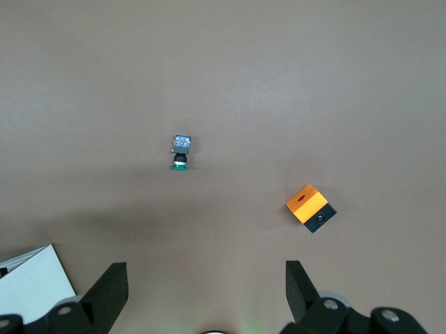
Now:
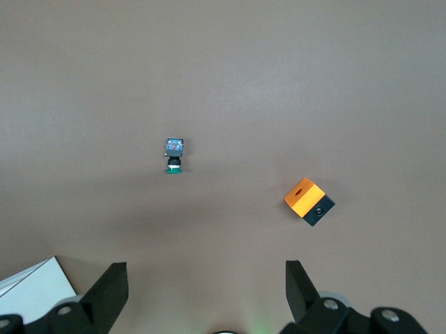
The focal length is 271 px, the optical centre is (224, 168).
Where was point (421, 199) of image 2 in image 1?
[420, 214]
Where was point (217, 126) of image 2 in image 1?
[226, 126]
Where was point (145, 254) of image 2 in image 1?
[143, 248]
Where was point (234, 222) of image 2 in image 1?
[235, 223]
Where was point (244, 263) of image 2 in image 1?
[241, 264]
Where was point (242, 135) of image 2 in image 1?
[249, 137]
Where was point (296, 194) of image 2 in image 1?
[299, 200]
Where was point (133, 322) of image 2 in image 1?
[125, 316]
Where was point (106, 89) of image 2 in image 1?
[118, 81]
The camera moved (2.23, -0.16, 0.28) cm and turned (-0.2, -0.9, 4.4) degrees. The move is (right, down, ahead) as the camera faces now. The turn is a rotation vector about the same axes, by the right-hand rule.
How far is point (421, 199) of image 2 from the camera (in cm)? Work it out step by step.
Match in image 1: (420, 214)
Lens distortion: small
Corrected for the turn = (420, 214) rotated by (0.2, 0.9, -4.4) degrees = (429, 198)
Parallax in x = 429 − 421 = 8 px, too small to triangulate
Estimated depth ≈ 64.8 cm
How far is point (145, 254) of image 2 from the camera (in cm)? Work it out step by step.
Match in image 1: (143, 248)
Lens distortion: small
Corrected for the turn = (143, 248) rotated by (0.2, 0.9, -4.4) degrees = (154, 252)
Parallax in x = 154 − 145 = 9 px, too small to triangulate
Estimated depth ≈ 67.5 cm
